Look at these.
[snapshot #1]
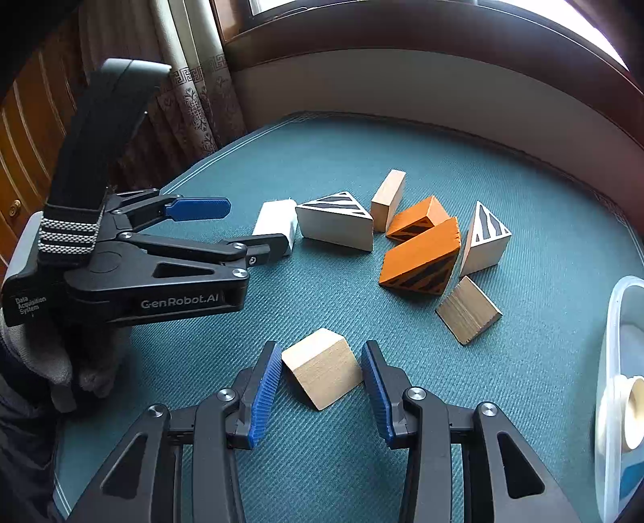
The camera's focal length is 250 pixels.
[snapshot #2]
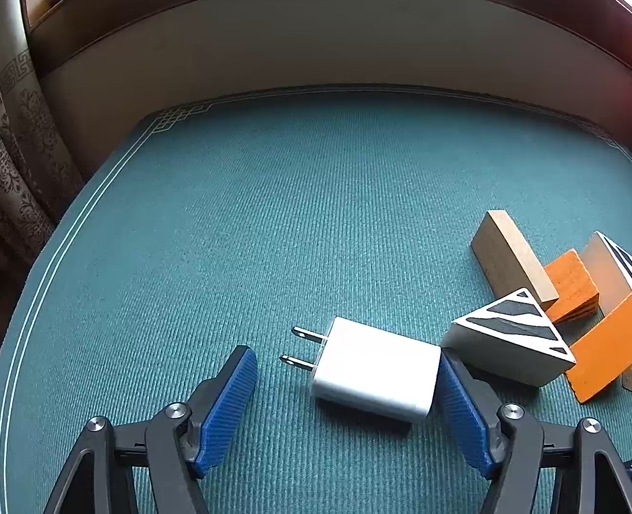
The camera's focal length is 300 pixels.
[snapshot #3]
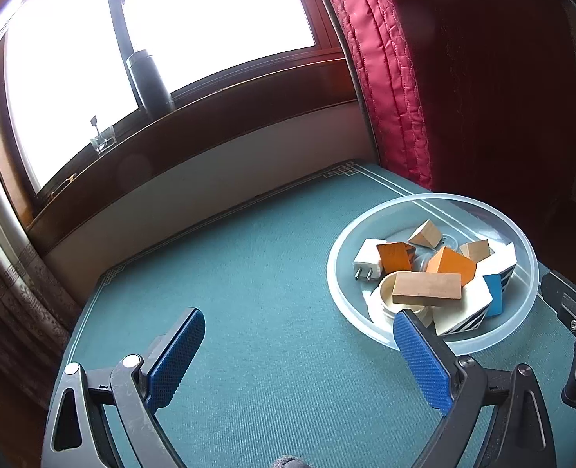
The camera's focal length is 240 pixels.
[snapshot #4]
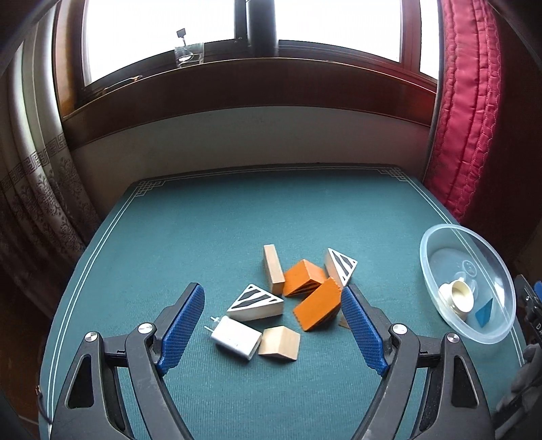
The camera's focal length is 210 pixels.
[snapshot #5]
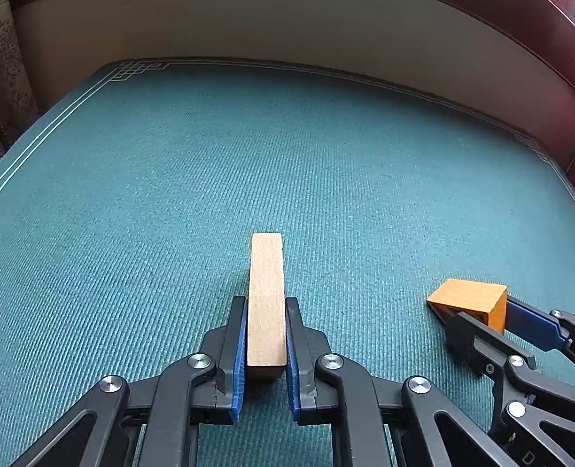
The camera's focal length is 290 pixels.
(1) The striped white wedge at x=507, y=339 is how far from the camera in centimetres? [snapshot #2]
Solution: 8.9 cm
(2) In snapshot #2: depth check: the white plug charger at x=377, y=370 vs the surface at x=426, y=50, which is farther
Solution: the surface at x=426, y=50
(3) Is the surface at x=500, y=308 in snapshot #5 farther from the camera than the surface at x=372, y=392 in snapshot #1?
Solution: yes
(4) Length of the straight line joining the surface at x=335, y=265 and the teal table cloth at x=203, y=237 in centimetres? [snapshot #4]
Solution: 20.2 cm
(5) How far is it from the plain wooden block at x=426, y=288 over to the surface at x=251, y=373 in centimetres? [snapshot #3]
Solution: 17.5 cm
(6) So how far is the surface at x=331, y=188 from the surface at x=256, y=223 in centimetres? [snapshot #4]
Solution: 18.6 cm
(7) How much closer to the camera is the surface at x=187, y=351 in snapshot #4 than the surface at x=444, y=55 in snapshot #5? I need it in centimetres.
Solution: 13.7 cm
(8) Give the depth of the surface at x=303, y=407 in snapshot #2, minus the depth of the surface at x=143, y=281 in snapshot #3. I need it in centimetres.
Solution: -31.1 cm
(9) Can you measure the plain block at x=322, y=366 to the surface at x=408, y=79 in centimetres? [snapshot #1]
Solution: 49.1 cm
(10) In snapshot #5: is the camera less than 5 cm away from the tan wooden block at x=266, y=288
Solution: no
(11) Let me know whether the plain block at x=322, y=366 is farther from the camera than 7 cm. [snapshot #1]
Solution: yes
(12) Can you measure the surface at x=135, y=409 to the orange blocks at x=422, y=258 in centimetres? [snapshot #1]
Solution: 21.1 cm
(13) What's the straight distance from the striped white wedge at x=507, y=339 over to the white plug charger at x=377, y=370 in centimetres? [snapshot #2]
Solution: 5.0 cm
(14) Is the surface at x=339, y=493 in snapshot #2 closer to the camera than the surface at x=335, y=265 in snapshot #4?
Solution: yes
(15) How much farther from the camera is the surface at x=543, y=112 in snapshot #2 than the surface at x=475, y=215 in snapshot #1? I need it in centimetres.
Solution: 16.9 cm
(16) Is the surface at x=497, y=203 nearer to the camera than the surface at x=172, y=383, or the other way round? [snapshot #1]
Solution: the surface at x=172, y=383
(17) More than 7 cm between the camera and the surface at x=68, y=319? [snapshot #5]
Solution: yes
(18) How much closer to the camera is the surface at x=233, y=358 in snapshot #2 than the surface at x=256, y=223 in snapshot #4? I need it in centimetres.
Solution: 23.3 cm
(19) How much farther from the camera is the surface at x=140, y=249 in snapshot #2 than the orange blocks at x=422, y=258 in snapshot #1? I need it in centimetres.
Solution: 4.6 cm
